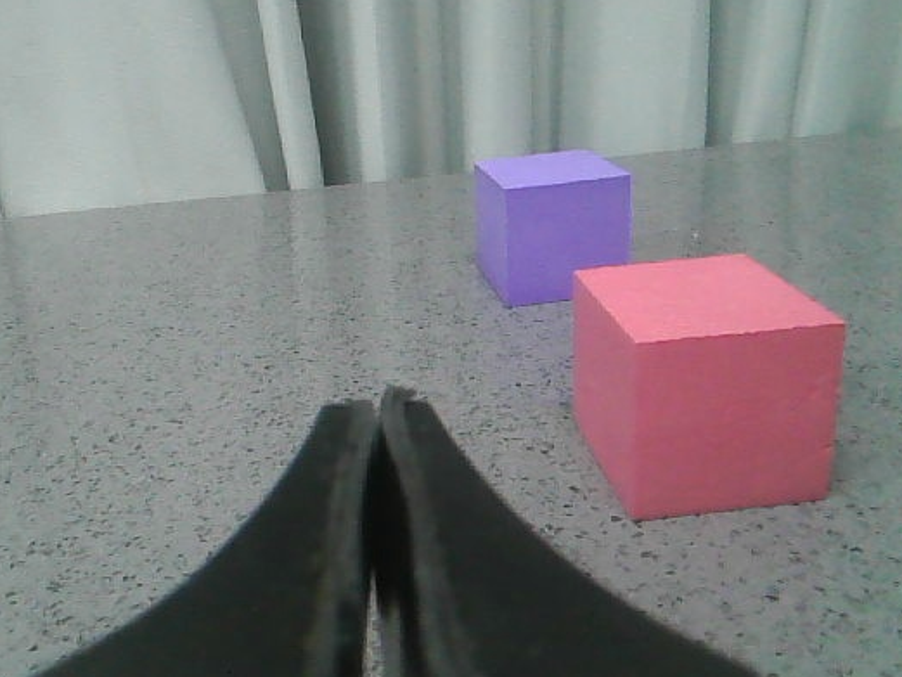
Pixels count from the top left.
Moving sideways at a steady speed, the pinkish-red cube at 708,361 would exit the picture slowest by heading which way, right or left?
left
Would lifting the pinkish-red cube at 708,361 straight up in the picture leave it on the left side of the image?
no
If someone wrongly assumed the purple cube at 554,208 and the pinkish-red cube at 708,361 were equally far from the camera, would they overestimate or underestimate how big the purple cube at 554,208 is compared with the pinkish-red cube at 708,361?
underestimate
